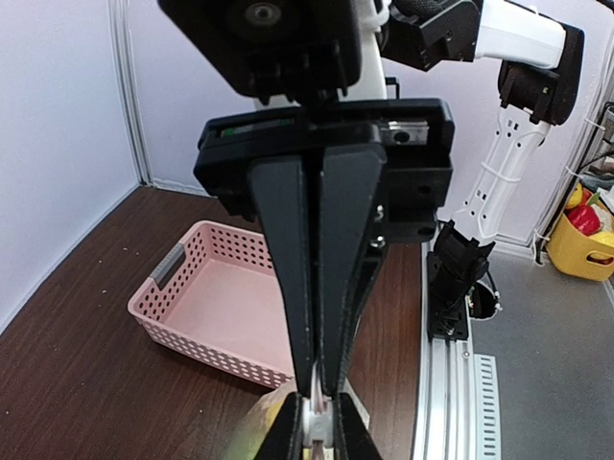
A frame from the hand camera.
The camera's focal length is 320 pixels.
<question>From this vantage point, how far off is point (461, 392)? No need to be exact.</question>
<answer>Close to 395 millimetres.</answer>
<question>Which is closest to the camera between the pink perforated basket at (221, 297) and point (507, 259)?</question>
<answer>The pink perforated basket at (221, 297) is closer to the camera.</answer>
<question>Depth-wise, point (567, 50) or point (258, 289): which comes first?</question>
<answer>Point (567, 50) sits closer.</answer>
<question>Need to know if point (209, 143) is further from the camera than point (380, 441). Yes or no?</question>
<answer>No.</answer>
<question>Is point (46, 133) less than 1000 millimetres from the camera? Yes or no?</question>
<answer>Yes.</answer>
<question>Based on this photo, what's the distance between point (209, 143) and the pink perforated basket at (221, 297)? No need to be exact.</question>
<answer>The distance is about 425 millimetres.</answer>
